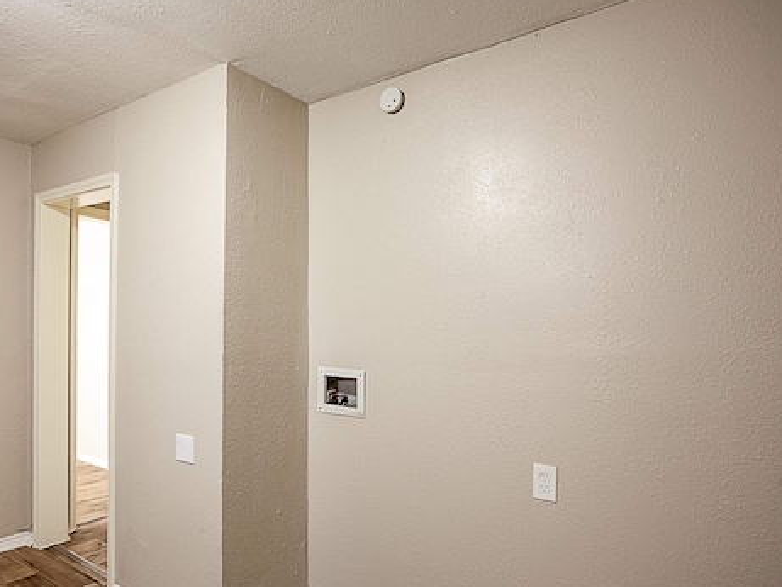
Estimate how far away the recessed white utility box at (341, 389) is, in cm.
263.3
